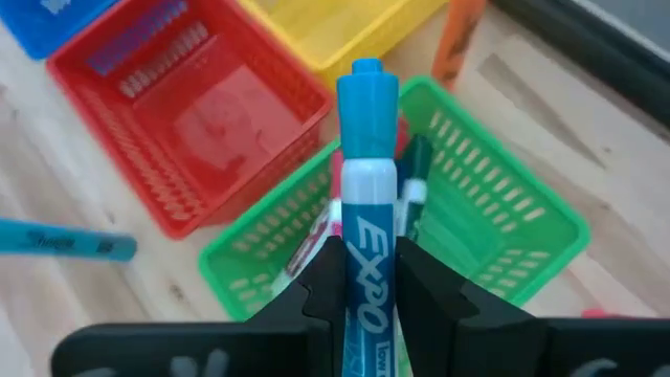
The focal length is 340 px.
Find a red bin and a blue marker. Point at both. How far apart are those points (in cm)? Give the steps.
Red bin: pixel (203, 106), depth ≈ 25.1 cm
Blue marker: pixel (366, 88), depth ≈ 8.9 cm
Offset across the image ≈ 11.2 cm
Depth offset = 25.1 - 8.9 = 16.2 cm
Distance = √(offset across the image² + depth offset²) = √(11.2² + 16.2²) = 19.7 cm
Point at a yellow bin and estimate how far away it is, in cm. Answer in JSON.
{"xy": [336, 31], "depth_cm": 25.2}
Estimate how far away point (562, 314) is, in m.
0.193
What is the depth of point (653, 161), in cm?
20.8
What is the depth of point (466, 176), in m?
0.195
